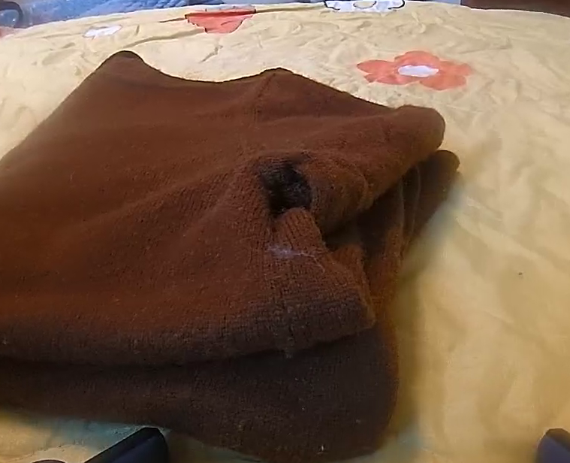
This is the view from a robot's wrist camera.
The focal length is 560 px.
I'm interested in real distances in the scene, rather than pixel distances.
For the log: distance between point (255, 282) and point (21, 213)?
10.4 centimetres
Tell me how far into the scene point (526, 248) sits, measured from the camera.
21.0 centimetres
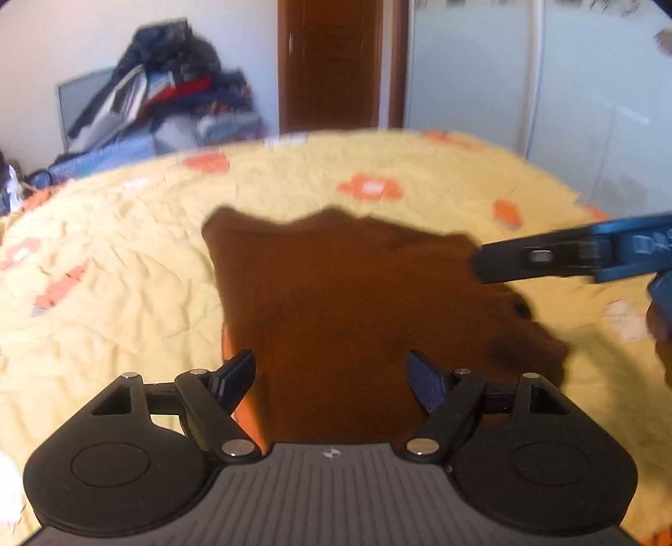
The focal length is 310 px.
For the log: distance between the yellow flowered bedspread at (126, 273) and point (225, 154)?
39.9 centimetres
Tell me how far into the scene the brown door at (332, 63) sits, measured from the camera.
209.4 centimetres
